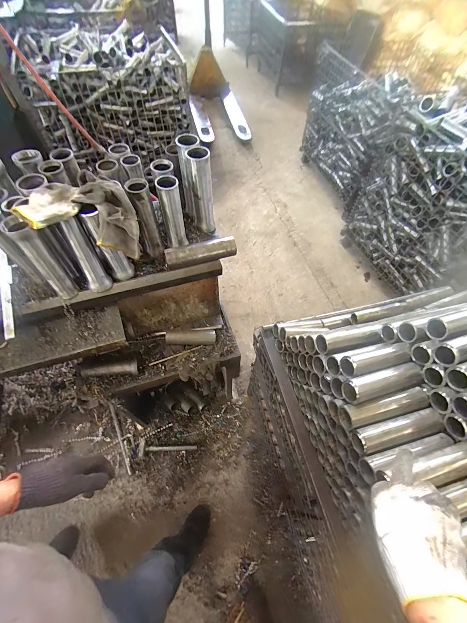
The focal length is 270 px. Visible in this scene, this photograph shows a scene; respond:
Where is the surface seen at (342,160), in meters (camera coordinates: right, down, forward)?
(0.787, -1.062, 2.021)

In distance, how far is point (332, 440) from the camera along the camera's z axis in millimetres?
564

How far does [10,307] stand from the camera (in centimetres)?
63.5

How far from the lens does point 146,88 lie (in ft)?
5.740

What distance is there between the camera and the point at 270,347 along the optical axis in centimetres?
85.7

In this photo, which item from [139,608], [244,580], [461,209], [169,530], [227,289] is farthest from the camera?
[227,289]

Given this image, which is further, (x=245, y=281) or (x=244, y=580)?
(x=245, y=281)

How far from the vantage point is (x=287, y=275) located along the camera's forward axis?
6.093 ft

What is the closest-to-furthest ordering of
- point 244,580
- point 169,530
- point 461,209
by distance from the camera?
point 244,580
point 169,530
point 461,209

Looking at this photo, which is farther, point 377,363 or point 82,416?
point 82,416

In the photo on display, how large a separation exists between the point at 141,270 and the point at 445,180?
4.427 ft

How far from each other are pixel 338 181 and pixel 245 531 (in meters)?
2.269

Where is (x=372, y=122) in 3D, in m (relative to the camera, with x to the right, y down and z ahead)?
(0.871, -1.157, 1.774)

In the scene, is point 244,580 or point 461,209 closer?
point 244,580

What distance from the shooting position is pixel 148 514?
1090mm

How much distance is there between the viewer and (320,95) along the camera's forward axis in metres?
2.161

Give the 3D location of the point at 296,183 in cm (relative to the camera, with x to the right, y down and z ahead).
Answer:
(55.5, -108.8, 244.9)

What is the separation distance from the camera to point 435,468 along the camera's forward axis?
1.255 ft

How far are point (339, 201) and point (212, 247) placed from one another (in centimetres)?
181.3

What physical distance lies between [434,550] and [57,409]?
1.489 m

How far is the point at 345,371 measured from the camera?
50.0cm

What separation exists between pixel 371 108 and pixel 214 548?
246.7cm

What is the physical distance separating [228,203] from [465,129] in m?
1.482
